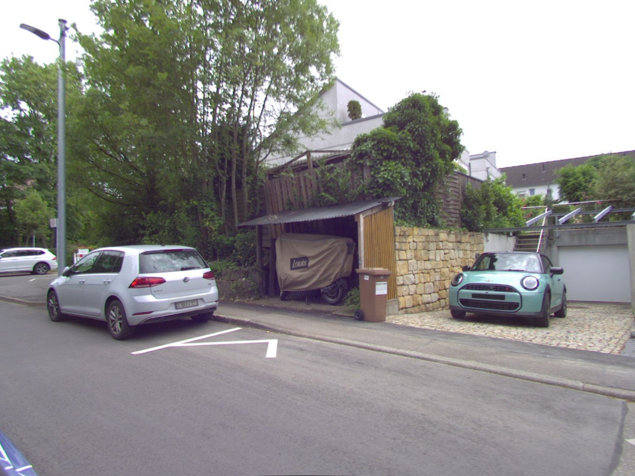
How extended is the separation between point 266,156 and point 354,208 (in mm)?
2908

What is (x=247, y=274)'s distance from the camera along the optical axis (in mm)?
9946

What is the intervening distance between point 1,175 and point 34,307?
2940 cm

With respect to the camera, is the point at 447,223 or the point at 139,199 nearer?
the point at 447,223

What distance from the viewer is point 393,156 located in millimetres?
9324

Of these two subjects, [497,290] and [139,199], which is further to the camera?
[139,199]

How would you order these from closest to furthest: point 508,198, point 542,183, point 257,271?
point 257,271 → point 508,198 → point 542,183

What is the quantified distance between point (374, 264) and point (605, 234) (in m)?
12.2

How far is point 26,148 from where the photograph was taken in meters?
32.3

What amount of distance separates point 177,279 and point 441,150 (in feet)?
23.4

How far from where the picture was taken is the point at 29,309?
9.31 meters

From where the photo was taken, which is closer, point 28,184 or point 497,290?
point 497,290

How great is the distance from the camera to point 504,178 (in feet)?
48.0

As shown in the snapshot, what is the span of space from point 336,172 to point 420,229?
2361mm

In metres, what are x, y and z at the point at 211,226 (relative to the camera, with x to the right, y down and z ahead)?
(-2.86, -0.30, 10.62)

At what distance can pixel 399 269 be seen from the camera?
838 centimetres

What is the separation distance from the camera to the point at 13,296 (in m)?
11.2

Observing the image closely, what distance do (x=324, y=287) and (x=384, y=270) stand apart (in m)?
1.71

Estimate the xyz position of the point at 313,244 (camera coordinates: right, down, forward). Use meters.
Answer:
(-0.08, 0.15, 8.33)

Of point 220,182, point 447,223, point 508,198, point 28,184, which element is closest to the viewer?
point 447,223

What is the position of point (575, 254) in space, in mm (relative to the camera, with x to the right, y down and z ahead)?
(10178, 618, 15959)

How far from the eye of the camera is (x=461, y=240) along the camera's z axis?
36.5 feet

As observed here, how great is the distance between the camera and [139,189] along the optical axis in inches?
573
